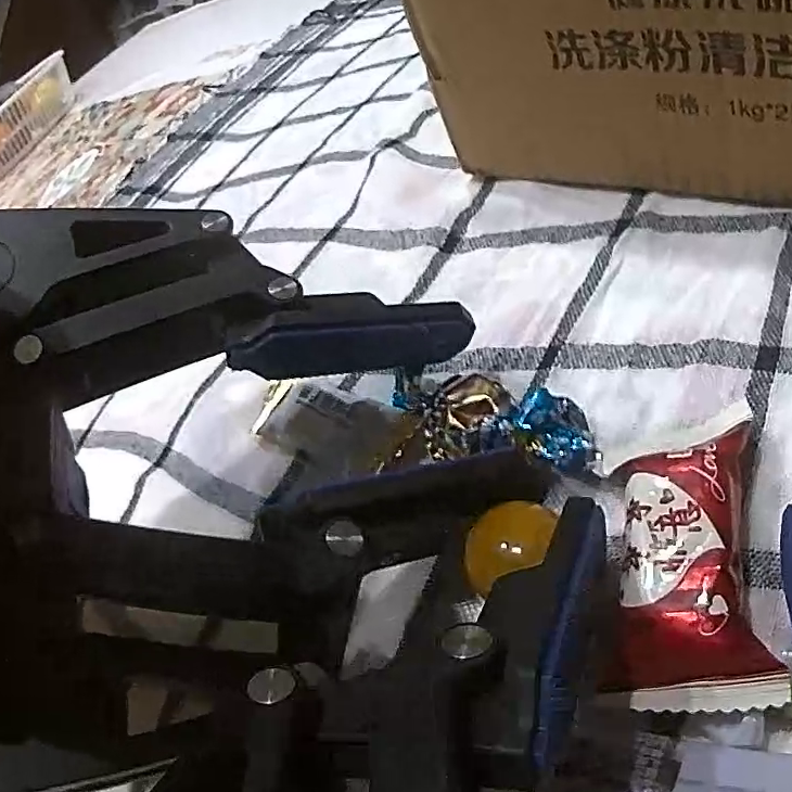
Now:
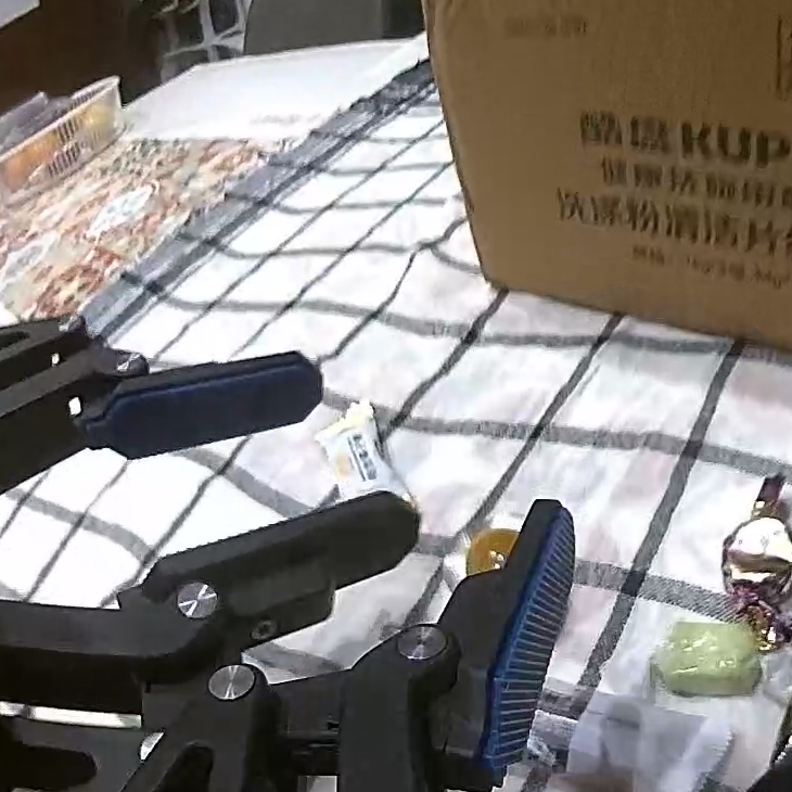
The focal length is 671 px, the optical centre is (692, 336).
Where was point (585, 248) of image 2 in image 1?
[590, 107]
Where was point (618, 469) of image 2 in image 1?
[671, 395]
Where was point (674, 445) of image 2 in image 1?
[741, 355]
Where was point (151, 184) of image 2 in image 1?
[97, 147]
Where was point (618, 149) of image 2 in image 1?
out of view
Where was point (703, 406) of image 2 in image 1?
[772, 299]
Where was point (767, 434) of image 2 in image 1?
out of view
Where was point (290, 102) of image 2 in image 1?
[240, 34]
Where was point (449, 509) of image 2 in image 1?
hidden
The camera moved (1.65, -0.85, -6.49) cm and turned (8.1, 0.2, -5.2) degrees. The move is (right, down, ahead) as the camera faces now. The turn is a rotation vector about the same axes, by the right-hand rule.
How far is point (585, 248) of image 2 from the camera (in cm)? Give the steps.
Same point in image 1: (590, 107)
Lens distortion: too large to triangulate
Depth ≈ 26.3 cm
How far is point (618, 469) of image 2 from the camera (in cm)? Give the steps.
Same point in image 1: (671, 395)
Lens distortion: small
Without the rotation = (671, 395) rotated by (-8.1, -0.2, 5.2) degrees = (658, 490)
Disparity in x = 658 − 618 = 40 px
Pixels from centre = 658 − 692 = -34 px
Depth = (focal length × move right − pixels from centre × move ahead) / disparity = (671 × 1.65 − (-34) × (-6.49)) / 40 = (1107.15 − 220.66) / 40 = 886.49 / 40 = 22.2 cm
